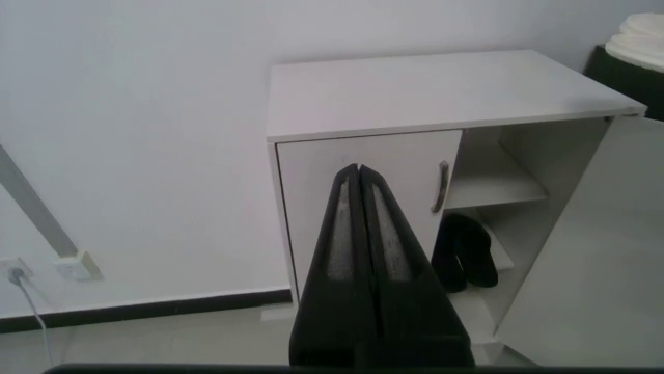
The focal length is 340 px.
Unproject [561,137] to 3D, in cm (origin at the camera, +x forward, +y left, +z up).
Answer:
(52.6, -36.0, 8.2)

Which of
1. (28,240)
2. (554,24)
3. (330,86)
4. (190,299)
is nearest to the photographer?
(330,86)

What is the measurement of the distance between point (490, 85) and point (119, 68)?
0.558 meters

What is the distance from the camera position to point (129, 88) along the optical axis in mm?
559

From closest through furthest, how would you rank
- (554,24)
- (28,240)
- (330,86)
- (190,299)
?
(330,86)
(554,24)
(28,240)
(190,299)

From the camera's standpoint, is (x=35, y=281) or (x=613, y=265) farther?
(x=35, y=281)

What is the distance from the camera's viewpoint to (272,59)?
55.7 centimetres

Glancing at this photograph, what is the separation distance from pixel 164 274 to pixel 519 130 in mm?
850

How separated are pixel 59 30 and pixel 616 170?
0.809 m

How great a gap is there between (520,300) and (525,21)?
50.4cm

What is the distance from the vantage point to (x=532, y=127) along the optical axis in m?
0.594

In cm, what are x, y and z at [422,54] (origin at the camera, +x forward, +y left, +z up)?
(58.1, -15.8, 23.2)

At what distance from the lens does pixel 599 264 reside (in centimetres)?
52.5

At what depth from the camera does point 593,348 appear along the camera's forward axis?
1.993 ft

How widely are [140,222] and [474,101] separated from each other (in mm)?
685

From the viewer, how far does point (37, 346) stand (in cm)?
88.2

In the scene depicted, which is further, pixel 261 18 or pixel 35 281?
pixel 35 281

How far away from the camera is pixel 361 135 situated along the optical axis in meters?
0.373

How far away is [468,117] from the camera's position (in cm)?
38.6

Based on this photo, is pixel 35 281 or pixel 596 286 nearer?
pixel 596 286

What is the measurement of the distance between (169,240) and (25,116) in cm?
34.3

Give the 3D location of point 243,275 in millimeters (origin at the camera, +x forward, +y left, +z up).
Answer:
(872, 222, -218)

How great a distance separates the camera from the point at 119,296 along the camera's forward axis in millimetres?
868
